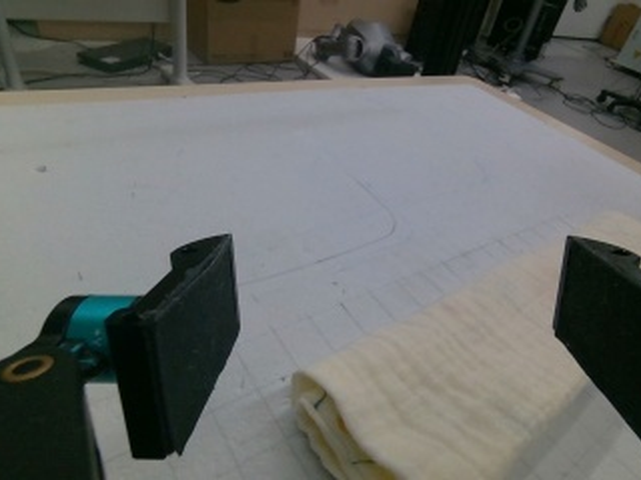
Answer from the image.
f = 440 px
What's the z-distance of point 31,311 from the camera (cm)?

19

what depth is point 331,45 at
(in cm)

248

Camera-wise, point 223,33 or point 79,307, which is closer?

point 79,307

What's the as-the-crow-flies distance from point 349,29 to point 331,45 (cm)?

13

